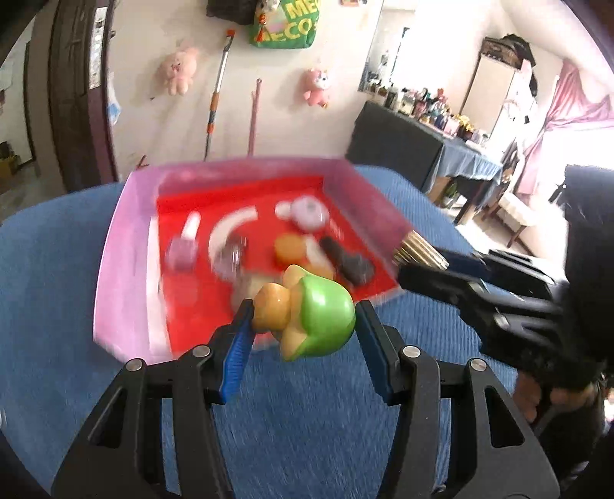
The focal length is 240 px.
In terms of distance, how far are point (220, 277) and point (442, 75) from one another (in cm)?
225.5

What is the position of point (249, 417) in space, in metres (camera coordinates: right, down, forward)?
(-0.044, 0.135, 0.146)

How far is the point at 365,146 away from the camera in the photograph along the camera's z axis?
1.449m

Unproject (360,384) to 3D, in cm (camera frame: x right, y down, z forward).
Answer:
(5.0, 12.5, 18.3)

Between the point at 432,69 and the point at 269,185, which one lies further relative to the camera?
the point at 432,69

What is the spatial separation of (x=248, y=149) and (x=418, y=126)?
934mm

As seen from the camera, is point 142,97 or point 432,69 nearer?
point 142,97

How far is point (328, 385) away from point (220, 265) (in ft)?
0.499

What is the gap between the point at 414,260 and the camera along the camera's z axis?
13.3 centimetres

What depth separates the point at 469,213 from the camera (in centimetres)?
183.2

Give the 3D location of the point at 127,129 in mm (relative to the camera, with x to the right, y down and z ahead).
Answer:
(-932, -606, 871)

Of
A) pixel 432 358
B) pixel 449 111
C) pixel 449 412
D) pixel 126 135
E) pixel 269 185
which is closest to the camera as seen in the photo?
pixel 432 358

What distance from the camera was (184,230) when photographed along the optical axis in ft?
0.818

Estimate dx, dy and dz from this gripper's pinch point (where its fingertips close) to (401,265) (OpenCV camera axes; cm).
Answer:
(5.8, -2.2, 0.3)

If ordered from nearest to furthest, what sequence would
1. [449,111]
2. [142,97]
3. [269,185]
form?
[269,185] → [142,97] → [449,111]

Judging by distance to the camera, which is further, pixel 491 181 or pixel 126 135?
pixel 491 181

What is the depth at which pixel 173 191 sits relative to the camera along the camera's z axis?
0.278 metres

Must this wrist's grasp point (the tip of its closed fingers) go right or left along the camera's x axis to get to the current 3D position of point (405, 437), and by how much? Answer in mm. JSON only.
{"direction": "right", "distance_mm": 26}

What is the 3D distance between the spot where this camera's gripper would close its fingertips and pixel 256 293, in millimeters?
90

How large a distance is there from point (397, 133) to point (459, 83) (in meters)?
1.293

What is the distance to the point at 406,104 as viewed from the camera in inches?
51.08

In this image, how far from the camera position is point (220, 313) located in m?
0.208

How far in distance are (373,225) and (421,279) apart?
0.200m

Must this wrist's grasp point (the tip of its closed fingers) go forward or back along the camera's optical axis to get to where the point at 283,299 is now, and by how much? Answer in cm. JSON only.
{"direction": "back", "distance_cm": 3.4}

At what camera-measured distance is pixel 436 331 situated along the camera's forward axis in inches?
9.23

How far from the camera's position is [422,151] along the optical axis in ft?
3.526

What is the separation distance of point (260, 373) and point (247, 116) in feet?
4.239
